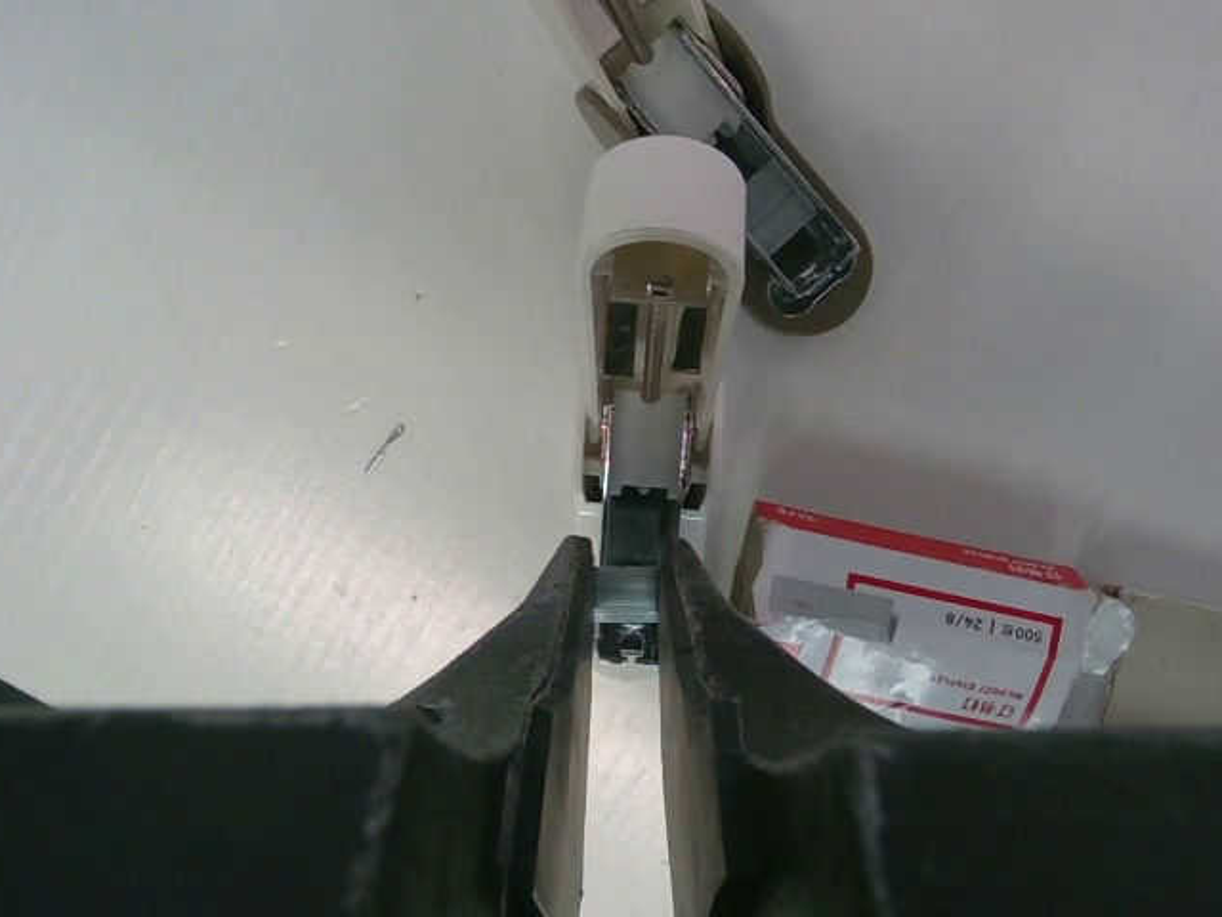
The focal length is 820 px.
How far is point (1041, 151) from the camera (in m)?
0.17
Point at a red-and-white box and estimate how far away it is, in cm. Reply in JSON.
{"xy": [936, 625], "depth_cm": 15.8}
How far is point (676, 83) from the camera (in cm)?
14.5
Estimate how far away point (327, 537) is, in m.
0.18
